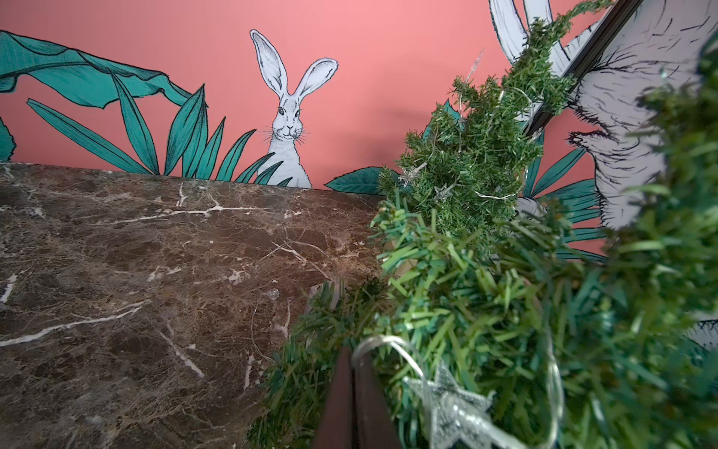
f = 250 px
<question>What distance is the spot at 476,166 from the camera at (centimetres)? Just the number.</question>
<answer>36.5</answer>
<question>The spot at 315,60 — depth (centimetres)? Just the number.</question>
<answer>49.7</answer>
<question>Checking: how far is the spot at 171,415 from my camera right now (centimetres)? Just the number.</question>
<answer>28.4</answer>
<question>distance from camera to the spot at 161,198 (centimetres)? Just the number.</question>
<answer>48.7</answer>
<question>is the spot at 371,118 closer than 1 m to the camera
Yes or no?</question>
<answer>Yes</answer>
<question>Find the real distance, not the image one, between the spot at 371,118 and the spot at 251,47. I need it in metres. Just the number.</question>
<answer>0.283</answer>
